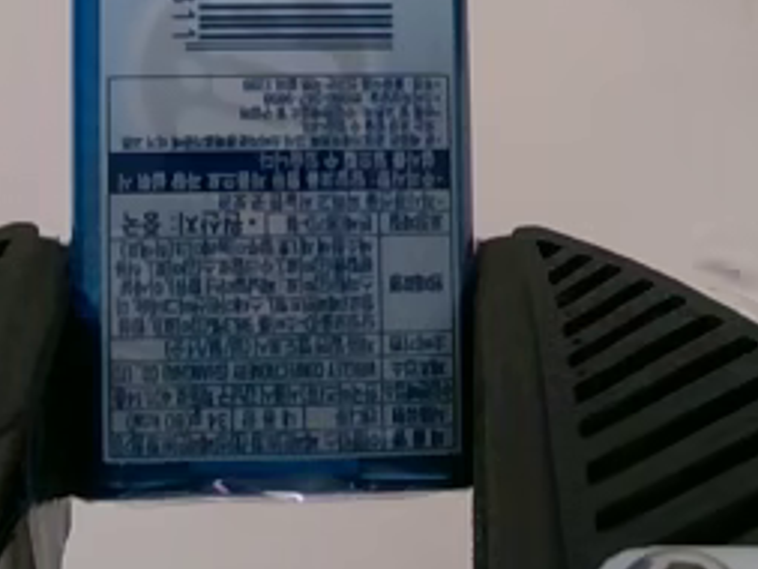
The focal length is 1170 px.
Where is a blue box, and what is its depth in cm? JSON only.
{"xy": [277, 100], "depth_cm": 11.7}
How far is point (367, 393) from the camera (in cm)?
11.7
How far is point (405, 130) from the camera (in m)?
0.118
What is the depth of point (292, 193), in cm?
11.7
